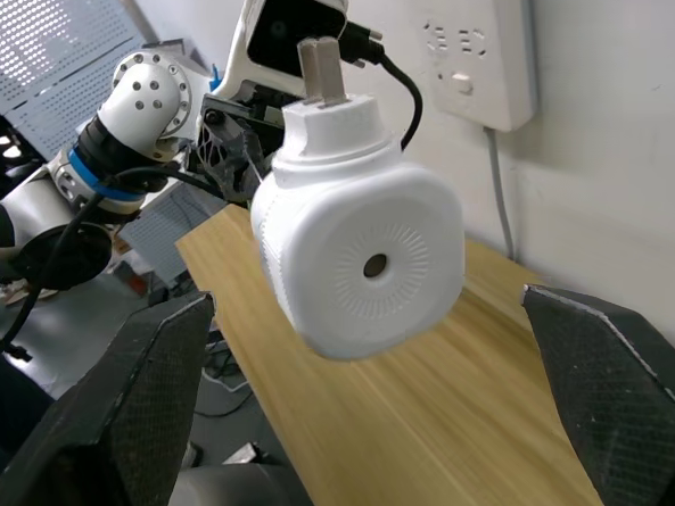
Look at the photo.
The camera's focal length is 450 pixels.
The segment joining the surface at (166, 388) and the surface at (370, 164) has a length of 7.1cm.
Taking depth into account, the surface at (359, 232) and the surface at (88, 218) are 28.0cm apart.
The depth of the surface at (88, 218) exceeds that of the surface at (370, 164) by 20.6cm.
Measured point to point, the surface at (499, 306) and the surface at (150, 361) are 40.1cm apart.
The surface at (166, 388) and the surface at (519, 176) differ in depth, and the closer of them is the surface at (166, 388).
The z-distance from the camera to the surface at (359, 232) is 11.3cm.
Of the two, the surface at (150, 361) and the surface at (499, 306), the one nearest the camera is the surface at (150, 361).
